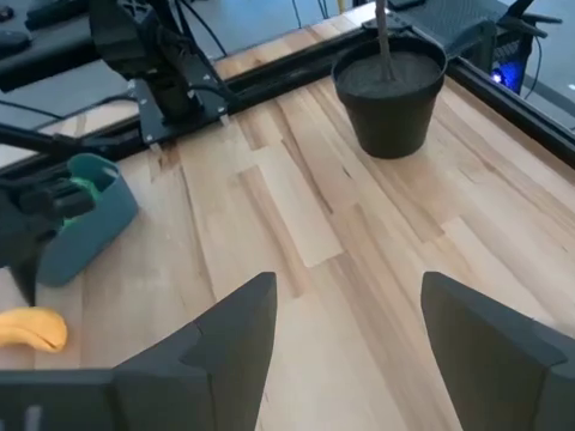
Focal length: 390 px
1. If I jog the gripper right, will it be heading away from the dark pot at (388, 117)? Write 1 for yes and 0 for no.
0
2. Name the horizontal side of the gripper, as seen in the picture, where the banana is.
left
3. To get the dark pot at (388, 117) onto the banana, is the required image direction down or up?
down
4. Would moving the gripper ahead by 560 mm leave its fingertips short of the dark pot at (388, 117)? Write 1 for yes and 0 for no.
0
